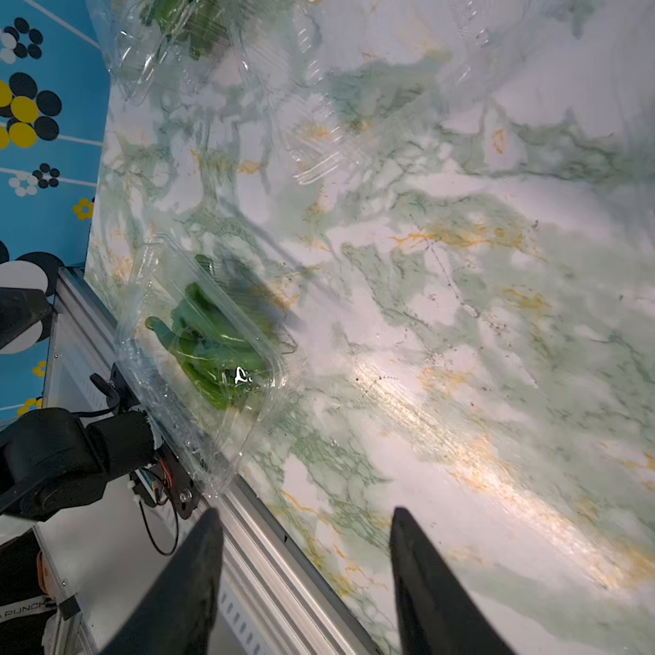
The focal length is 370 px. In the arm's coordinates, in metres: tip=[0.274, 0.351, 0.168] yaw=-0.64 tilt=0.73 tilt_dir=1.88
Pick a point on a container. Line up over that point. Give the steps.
Container: at (200, 362)
Spot straight below the gripper: (444, 399)
Offset right in the image: about -0.198 m
Offset up in the image: about 0.002 m
Image right, in the arm's axes = (cos(yaw), sin(yaw)) = (cos(-0.64), sin(-0.64)) = (0.802, -0.597)
Image up, in the arm's axes = (-sin(yaw), cos(yaw)) = (0.597, 0.802)
Move = offset right * image right + offset up * image up = -0.198 * (0.802, -0.597) + 0.002 * (0.597, 0.802) = (-0.158, 0.120) m
New position = tip + move = (0.274, 0.351) + (-0.158, 0.120) = (0.116, 0.471) m
Length of the move = sqrt((-0.158)^2 + 0.120^2) = 0.198 m
Lined up before the move (within 0.02 m)? 0.198 >= 0.02, so no
